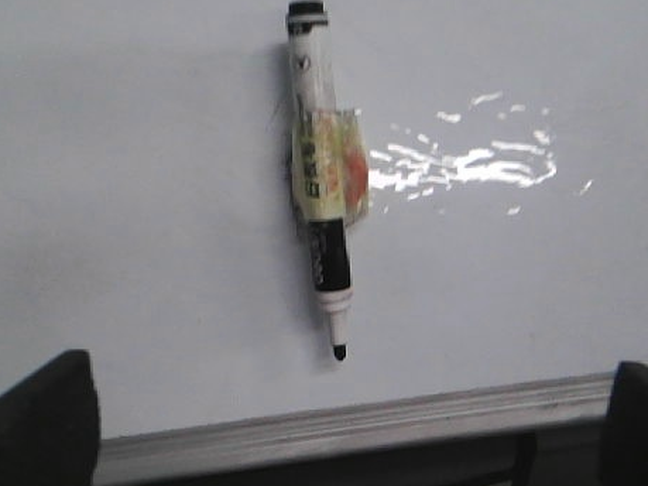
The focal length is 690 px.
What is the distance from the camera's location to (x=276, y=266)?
27.9 cm

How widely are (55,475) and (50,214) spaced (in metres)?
0.184

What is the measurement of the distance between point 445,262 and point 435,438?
7.3cm

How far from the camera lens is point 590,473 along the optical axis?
1.575 feet

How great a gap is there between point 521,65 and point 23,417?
23.3cm

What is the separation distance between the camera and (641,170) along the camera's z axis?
0.927 feet

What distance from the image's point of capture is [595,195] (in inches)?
11.13

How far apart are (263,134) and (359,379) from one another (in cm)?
10.6

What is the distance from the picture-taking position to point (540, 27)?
0.271 m

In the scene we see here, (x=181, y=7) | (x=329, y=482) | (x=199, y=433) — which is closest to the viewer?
(x=181, y=7)

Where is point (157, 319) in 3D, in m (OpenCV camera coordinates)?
(-0.065, 0.030, 0.279)

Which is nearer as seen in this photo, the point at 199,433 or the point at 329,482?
the point at 199,433

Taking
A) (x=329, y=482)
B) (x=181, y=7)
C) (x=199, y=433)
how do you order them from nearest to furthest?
1. (x=181, y=7)
2. (x=199, y=433)
3. (x=329, y=482)

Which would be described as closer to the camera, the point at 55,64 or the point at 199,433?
the point at 55,64

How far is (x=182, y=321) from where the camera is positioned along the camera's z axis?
27.9cm

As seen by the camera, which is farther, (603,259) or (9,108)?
(603,259)

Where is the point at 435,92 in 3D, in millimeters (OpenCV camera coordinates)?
(44, -60, 272)

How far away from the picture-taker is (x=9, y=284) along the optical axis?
10.74 inches

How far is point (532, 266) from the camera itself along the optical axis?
285mm

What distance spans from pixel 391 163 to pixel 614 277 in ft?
0.348

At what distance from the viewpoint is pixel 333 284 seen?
0.845 feet

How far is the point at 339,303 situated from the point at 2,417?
17.3 cm

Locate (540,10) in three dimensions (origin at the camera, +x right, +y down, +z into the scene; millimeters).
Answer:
(86, -92, 270)
